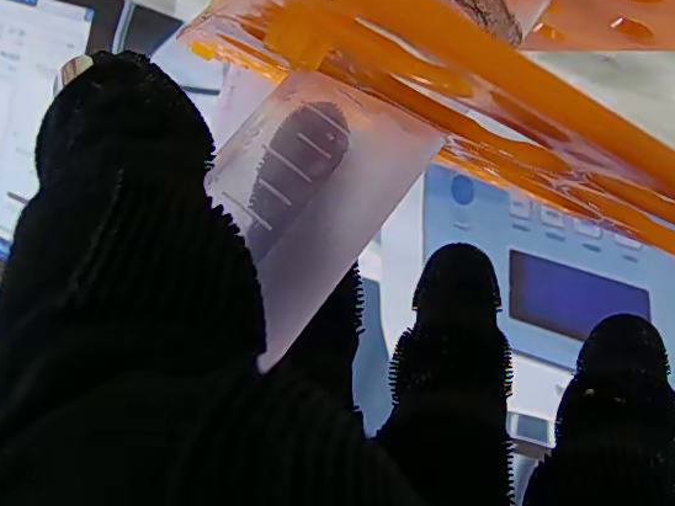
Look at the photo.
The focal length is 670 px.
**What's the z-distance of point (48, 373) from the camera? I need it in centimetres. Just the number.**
6.8

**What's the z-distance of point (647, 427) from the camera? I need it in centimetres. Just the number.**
12.0

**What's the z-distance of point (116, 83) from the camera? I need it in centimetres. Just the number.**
9.9

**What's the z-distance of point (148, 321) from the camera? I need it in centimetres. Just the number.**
7.4

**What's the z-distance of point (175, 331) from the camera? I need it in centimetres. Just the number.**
7.4

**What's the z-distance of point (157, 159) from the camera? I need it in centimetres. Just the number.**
8.9

